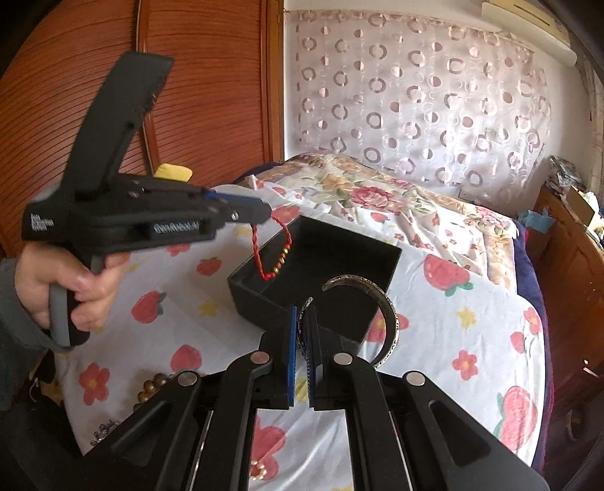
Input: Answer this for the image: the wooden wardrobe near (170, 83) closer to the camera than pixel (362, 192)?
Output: yep
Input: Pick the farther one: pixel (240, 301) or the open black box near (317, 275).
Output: open black box near (317, 275)
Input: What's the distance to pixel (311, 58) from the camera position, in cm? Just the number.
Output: 151.4
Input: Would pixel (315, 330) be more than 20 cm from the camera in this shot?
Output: nope
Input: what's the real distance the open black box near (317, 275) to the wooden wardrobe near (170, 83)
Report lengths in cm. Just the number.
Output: 90.8
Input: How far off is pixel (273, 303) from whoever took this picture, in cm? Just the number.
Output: 17.7
